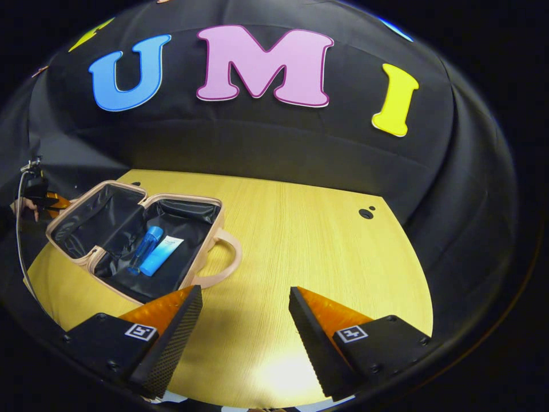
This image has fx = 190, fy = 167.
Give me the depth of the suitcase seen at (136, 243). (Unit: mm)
348 mm

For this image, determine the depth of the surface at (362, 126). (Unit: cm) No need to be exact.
48 cm

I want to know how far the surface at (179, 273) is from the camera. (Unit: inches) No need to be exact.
13 in

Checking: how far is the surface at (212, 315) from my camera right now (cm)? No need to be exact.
26 cm

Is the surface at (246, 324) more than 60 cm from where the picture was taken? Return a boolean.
false

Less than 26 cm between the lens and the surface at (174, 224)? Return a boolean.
false

